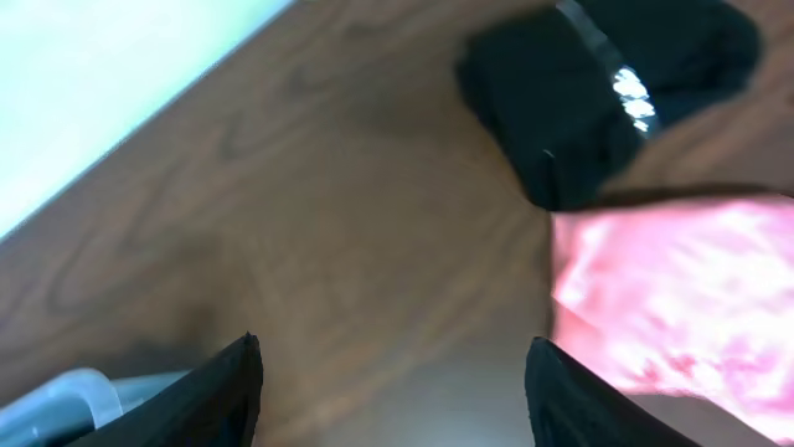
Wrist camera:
Getting the TCP in line with the container near 75,397 takes 19.3 cm left and 12.5 cm down.
Depth-wise, along the approach, the container near 75,397 lies in front of the fingers by 10.1 cm.
